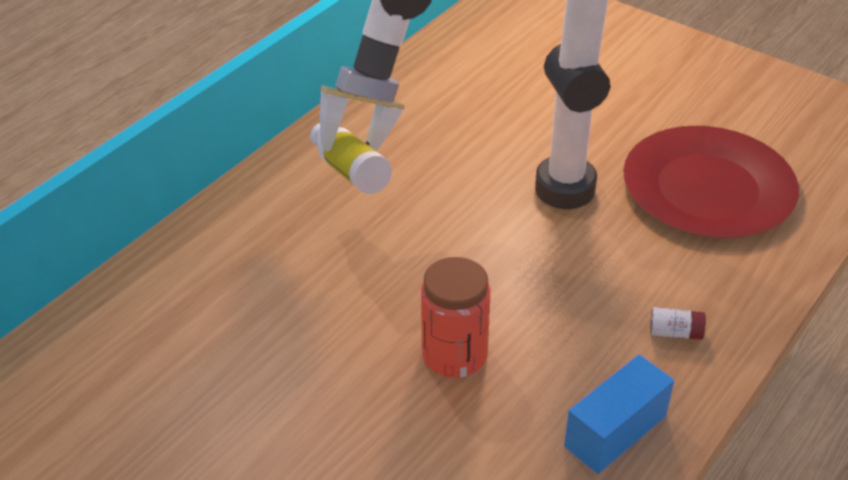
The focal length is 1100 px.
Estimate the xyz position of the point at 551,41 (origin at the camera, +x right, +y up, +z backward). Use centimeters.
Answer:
(20.5, 31.9, -177.2)

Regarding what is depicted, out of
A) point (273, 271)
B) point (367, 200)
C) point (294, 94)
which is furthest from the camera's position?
point (294, 94)

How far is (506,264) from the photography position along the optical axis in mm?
1406

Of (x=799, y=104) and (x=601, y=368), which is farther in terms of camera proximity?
(x=799, y=104)

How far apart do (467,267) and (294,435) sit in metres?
0.266

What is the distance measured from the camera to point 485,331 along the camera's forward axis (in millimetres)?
1240

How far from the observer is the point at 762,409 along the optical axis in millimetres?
2209

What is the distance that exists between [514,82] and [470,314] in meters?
0.597

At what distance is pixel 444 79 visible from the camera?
1.699m

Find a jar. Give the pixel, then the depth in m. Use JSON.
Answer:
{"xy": [455, 316], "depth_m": 1.194}

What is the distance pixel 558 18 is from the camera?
1.821m

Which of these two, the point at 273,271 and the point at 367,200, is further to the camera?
the point at 367,200

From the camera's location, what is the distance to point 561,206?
147.3 centimetres

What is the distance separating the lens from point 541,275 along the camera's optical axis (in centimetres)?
139.1

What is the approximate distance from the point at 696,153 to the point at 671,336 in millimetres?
358

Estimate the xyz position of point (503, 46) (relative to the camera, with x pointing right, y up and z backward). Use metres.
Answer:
(0.127, 0.309, -1.763)

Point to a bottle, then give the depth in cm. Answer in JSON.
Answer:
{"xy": [355, 161], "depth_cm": 128.9}

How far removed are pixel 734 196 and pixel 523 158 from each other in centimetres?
29.2

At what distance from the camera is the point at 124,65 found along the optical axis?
3103mm
